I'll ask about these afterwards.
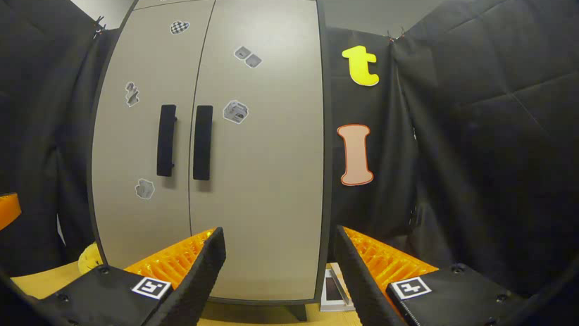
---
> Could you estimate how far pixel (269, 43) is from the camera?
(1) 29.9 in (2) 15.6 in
2
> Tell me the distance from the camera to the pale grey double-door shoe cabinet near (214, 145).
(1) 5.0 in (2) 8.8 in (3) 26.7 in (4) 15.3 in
4
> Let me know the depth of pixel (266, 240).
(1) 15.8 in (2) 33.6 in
1
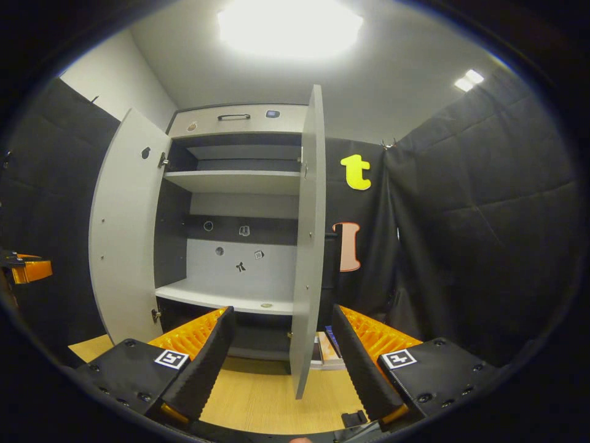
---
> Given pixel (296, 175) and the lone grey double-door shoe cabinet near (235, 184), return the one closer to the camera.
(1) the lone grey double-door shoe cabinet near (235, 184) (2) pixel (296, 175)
2
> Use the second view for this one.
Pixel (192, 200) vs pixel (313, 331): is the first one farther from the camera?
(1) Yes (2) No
1
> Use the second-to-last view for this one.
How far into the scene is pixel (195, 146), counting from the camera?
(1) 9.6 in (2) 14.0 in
2
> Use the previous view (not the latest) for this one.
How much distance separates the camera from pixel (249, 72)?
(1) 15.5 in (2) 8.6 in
1
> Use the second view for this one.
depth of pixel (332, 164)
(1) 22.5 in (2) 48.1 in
2
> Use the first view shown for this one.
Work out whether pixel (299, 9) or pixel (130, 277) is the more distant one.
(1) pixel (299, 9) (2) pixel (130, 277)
1
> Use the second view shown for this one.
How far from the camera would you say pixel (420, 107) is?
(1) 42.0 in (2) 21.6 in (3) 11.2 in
1
